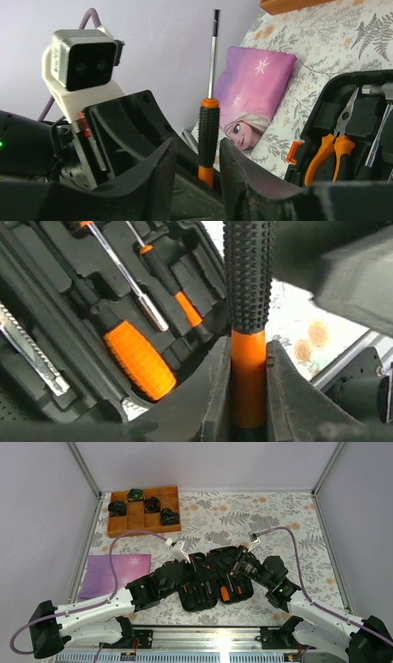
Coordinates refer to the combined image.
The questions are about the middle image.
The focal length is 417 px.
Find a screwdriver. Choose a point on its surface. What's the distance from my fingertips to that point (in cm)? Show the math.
Where the fingertips would meet: pixel (248, 348), depth ≈ 14.9 cm
Screwdriver: pixel (249, 248), depth ≈ 10.3 cm
Forward = object depth − fingertip depth = 10.3 − 14.9 = -4.6 cm
Right of the fingertips ≈ 0.1 cm
Down from the fingertips ≈ -3.1 cm
Straight-line distance = √(forward² + right² + down²) = √((-4.6)² + 0.1² + (-3.1)²) = 5.5 cm
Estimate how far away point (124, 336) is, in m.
0.301
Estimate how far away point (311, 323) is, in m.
0.499
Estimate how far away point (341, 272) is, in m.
0.096
